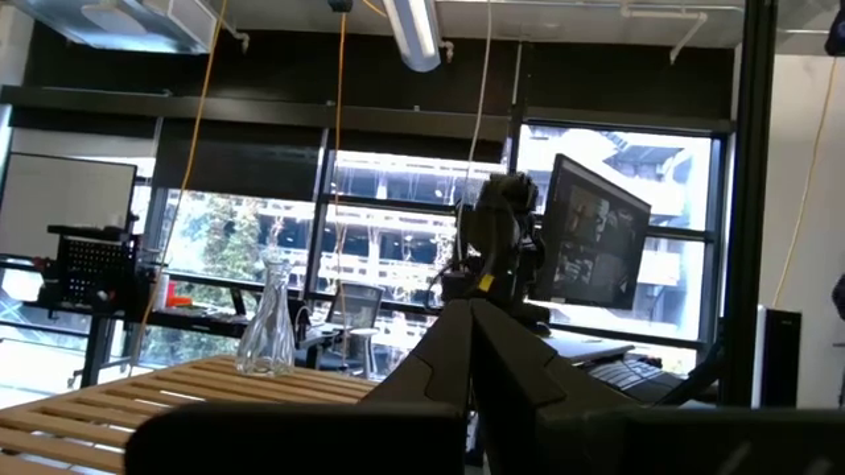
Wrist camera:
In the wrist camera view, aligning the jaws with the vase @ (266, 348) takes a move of 0.19 meters left and 0.22 meters down.
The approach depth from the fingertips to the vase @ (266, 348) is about 0.31 meters.
